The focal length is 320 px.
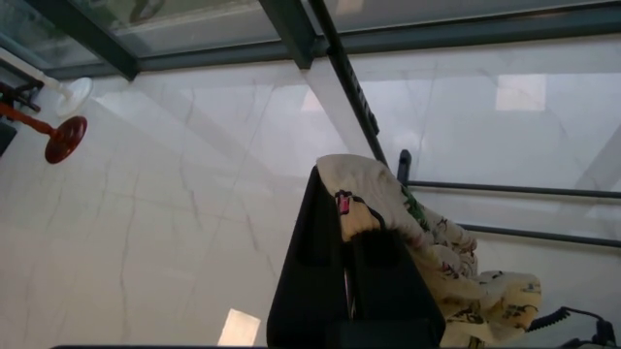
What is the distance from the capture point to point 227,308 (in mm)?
1193

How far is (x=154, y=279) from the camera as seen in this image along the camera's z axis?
1372 millimetres

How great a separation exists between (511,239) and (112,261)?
1.667 m

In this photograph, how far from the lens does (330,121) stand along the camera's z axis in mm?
1380

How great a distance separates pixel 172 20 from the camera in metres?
1.716

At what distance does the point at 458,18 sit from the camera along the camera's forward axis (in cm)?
125.4

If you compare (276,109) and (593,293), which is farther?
(276,109)

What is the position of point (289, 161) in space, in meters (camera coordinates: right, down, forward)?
(-0.078, -0.071, 1.376)

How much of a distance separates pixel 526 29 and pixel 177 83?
1.769 metres

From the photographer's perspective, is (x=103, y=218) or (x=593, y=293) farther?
(x=103, y=218)

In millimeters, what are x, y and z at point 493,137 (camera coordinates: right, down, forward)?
(647, -142, 1097)

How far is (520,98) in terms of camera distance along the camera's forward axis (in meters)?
1.111

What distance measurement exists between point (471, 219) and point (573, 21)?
78.7 cm

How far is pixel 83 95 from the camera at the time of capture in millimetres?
2285

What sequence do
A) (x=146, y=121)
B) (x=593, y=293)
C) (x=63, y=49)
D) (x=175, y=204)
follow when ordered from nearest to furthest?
(x=593, y=293) < (x=175, y=204) < (x=146, y=121) < (x=63, y=49)

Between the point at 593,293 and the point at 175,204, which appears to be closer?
the point at 593,293

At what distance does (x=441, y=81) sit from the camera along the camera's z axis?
1.254 meters

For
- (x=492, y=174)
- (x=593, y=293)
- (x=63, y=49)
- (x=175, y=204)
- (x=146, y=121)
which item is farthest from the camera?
(x=63, y=49)

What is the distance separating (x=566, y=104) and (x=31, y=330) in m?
2.445

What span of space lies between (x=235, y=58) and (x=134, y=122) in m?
0.754

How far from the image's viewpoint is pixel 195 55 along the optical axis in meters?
1.884

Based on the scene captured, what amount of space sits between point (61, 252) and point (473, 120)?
2081mm

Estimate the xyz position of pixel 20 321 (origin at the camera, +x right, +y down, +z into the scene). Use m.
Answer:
(-1.427, 0.714, 1.575)
